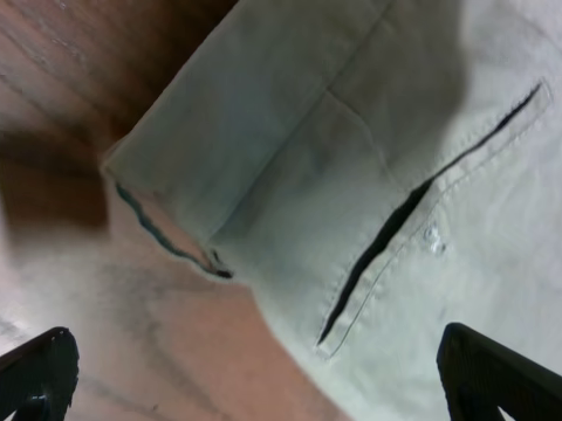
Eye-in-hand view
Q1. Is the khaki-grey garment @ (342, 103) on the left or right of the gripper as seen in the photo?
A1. Right.

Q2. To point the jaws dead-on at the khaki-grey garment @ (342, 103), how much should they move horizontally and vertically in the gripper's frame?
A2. 0.034 m right and 0.047 m up.

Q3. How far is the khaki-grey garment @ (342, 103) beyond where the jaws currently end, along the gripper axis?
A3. Roughly 0.067 m.

